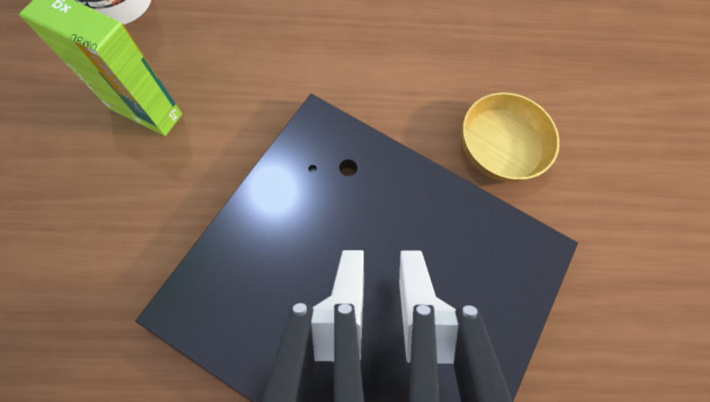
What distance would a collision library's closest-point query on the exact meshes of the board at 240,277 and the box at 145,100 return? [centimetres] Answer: 6.0 cm
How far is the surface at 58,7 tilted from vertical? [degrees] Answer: 90 degrees
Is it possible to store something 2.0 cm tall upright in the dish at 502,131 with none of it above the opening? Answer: No
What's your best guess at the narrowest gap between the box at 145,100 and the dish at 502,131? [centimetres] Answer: 16.9 cm
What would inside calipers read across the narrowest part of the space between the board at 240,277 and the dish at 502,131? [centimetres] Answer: 1.0 cm
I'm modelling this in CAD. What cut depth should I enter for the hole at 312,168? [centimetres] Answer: 0.4 cm
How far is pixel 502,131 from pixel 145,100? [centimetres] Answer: 20.6 cm
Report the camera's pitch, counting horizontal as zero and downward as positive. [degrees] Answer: 70 degrees
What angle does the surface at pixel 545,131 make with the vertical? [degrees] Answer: 19 degrees
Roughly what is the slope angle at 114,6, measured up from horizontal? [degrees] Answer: 89 degrees
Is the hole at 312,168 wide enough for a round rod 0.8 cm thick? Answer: No
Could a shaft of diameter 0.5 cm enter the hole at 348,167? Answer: Yes
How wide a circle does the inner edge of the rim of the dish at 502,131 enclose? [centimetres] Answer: 5.5 cm
